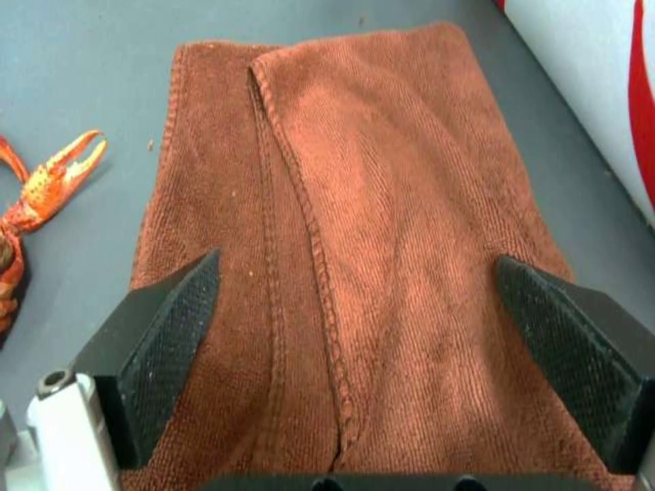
[request] depth check: point column 149, row 395 beyond the towel located at column 355, row 225?
(A) No
(B) Yes
[reply] (A) No
[request] Could you work out the distance between point column 435, row 134 and the towel located at column 355, row 225?
(A) 5.1in
(B) 3.3in
(C) 2.1in
[reply] (C) 2.1in
[request] what is distance of point column 39, row 346 to the camera
(A) 1.8in
(B) 5.0in
(C) 3.0in
(D) 1.0in
[reply] (B) 5.0in
[request] which one is more distant point column 283, row 179 or point column 323, row 352
(A) point column 323, row 352
(B) point column 283, row 179
[reply] (B) point column 283, row 179
[request] Please give distance of point column 39, row 346 from point column 623, row 285.
(A) 8.9in
(B) 16.9in
[reply] (A) 8.9in
